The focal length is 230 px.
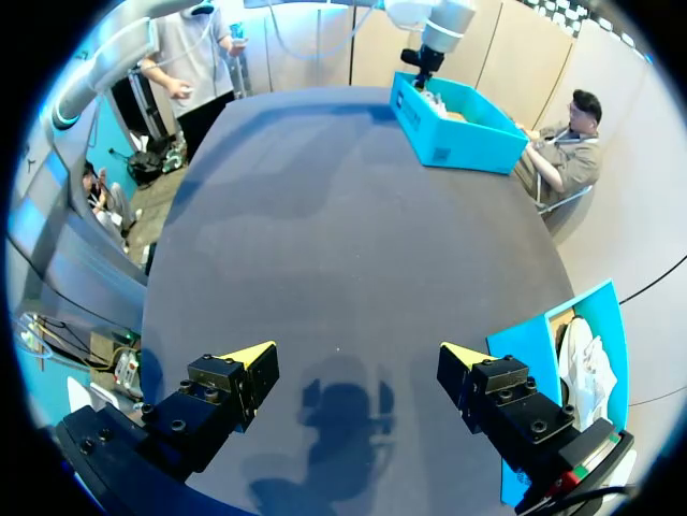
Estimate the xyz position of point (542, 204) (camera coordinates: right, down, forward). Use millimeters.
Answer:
(1142, -370, 1022)

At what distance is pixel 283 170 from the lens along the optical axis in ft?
1.53

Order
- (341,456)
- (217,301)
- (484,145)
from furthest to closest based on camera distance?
1. (484,145)
2. (217,301)
3. (341,456)

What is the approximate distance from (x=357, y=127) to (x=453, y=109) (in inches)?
16.80

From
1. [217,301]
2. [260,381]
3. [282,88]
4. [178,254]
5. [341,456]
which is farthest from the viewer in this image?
[282,88]

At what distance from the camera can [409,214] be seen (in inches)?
16.81

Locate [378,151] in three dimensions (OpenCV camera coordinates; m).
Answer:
(0.050, -0.283, 0.515)

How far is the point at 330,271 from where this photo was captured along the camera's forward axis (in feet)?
1.19

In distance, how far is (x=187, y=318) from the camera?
0.30 meters

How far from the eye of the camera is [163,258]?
35.0cm

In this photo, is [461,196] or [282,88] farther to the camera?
[282,88]

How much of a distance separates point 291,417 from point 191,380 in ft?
0.86

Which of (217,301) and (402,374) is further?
(217,301)

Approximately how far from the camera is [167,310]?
306mm

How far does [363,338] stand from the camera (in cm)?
32.0

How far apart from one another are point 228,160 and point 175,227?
0.23m

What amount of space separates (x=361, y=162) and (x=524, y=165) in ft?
3.50

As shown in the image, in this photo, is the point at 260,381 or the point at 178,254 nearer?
the point at 260,381

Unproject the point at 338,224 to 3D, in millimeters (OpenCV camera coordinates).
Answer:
(-36, -73, 406)

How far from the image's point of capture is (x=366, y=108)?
63.3cm

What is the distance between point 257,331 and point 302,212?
0.23m

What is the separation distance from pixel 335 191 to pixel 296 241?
0.14m

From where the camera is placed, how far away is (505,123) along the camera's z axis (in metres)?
0.47
